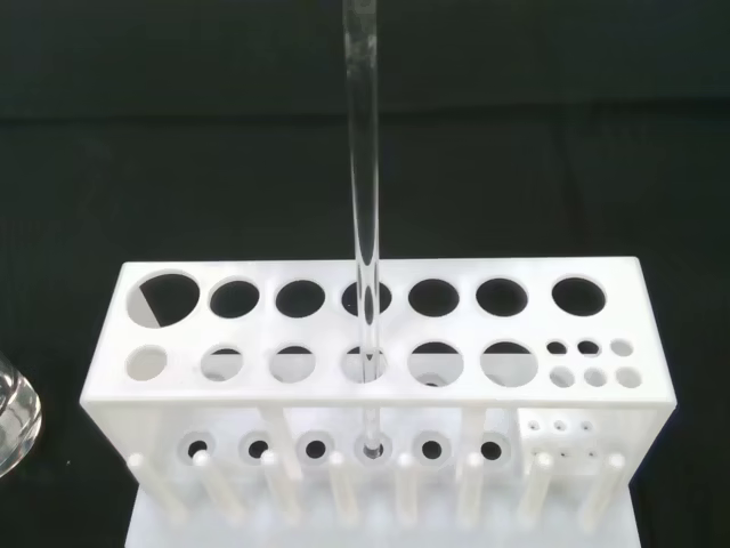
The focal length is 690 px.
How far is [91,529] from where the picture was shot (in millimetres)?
329

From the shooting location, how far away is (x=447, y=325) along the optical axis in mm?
284

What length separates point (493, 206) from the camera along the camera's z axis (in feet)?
1.457

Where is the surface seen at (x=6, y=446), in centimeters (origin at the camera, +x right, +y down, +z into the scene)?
(-17.6, 8.4, 34.2)

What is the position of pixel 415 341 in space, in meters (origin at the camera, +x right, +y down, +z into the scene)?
(0.019, 0.027, 0.280)

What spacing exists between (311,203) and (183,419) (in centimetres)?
16.6

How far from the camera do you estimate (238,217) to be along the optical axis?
1.471 ft

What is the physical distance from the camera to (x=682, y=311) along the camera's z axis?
0.389m

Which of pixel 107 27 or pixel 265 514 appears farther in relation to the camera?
pixel 107 27

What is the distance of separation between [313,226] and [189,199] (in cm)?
8.7

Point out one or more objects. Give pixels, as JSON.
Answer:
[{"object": "glass rod", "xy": [363, 218]}]

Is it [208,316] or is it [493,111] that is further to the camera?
[493,111]

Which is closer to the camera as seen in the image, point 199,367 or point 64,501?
point 199,367

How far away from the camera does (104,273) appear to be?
0.425 metres

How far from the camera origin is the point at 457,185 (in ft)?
1.499

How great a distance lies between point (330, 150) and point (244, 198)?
0.070 meters

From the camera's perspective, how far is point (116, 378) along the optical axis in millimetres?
277

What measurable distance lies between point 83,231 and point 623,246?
33.5cm
